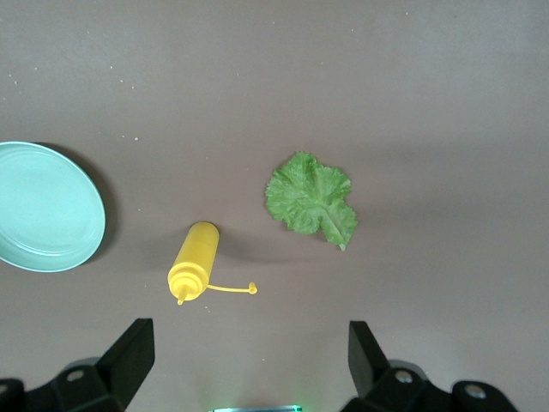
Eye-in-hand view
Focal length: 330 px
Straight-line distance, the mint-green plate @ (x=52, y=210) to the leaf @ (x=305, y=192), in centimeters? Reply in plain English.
The distance separating the mint-green plate @ (x=52, y=210) and the leaf @ (x=305, y=192) is roughly 38.0 cm.
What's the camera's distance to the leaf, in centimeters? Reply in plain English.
The leaf appears at a camera distance of 49.0 cm.
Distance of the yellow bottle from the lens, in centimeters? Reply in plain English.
In camera coordinates, the yellow bottle has a depth of 37.4 cm.
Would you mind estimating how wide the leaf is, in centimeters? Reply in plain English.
The leaf has a width of 14.5 cm.
